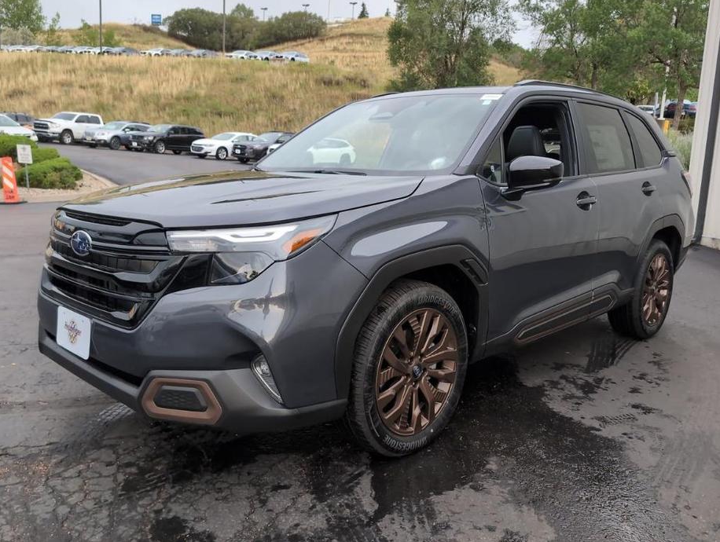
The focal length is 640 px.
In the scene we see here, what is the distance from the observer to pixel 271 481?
113 inches

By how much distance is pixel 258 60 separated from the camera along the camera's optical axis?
54230 mm

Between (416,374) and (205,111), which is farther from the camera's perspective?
(205,111)

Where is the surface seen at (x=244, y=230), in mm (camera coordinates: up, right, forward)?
(157, -446, 2469)

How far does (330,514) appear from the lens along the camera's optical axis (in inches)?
103

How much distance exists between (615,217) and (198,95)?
45.5 metres

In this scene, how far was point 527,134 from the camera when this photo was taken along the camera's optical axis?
364 centimetres

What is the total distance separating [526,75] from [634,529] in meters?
38.3

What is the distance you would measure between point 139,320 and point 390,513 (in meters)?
1.29

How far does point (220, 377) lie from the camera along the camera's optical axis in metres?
2.40

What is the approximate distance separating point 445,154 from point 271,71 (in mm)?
50020

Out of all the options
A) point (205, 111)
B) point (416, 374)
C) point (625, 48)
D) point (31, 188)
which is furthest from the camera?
point (205, 111)

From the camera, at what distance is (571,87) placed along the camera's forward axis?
13.9 feet

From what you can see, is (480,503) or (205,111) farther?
(205,111)

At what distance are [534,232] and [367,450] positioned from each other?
1503 millimetres

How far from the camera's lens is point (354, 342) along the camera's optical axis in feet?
8.66

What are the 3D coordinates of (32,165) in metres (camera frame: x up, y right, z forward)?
(2.73, -8.45, 16.45)

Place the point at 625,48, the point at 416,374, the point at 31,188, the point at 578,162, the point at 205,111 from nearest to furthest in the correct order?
the point at 416,374 < the point at 578,162 < the point at 31,188 < the point at 625,48 < the point at 205,111

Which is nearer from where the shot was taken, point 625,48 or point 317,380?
point 317,380

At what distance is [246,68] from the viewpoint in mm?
50637

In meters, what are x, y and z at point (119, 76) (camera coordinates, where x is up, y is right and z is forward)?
(14.36, -17.73, 47.05)

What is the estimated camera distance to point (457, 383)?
3222 mm

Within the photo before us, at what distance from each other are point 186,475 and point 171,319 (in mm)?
879
